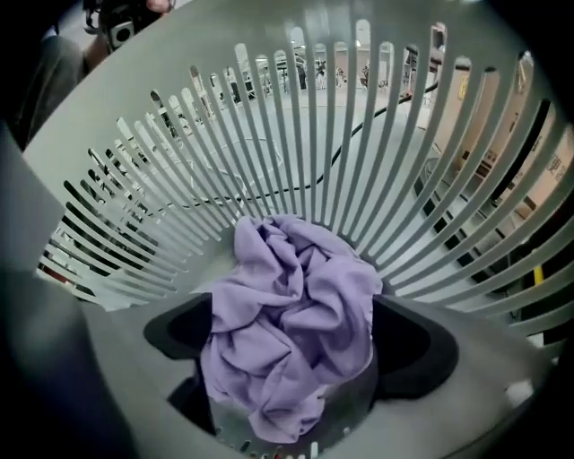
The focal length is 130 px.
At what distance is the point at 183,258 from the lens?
0.177m

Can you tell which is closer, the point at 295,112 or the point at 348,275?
the point at 295,112

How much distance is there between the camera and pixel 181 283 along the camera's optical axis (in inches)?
6.89

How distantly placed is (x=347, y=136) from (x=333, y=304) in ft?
0.451

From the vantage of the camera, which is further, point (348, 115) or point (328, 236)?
point (328, 236)

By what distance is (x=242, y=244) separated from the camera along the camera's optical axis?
0.160 meters

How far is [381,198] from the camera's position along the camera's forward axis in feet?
0.328

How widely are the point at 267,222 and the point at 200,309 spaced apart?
126mm

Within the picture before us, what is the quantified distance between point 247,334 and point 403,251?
17.0 centimetres

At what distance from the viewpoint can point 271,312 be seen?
0.123 metres

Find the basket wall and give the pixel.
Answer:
[359,135]

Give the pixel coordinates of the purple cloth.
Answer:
(291, 314)

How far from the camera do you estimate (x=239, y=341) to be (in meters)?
0.107

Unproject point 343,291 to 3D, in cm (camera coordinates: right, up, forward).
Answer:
(5.2, -5.6, 11.0)

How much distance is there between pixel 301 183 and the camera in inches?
5.55

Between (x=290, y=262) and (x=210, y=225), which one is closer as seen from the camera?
(x=290, y=262)

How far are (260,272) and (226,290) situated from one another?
1.63 inches

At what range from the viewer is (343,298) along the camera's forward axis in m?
0.109

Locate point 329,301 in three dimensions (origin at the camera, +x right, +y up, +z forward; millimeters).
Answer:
(39, -64, 110)
